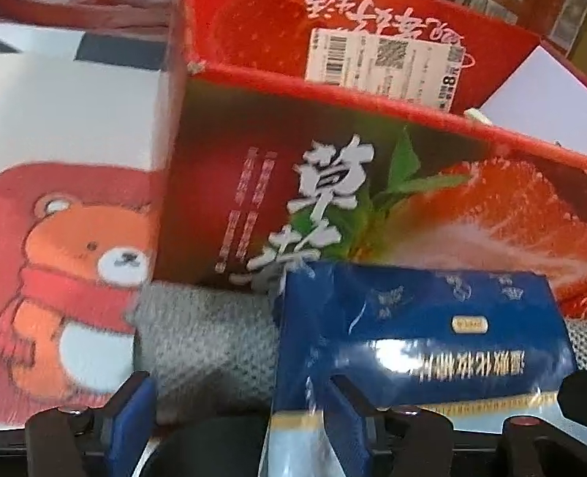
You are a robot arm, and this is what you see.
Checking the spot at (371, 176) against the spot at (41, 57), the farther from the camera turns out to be the spot at (41, 57).
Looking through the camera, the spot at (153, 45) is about 18.9 inches away.
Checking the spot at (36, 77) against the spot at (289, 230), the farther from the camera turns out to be the spot at (36, 77).
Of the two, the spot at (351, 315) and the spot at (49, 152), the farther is the spot at (49, 152).
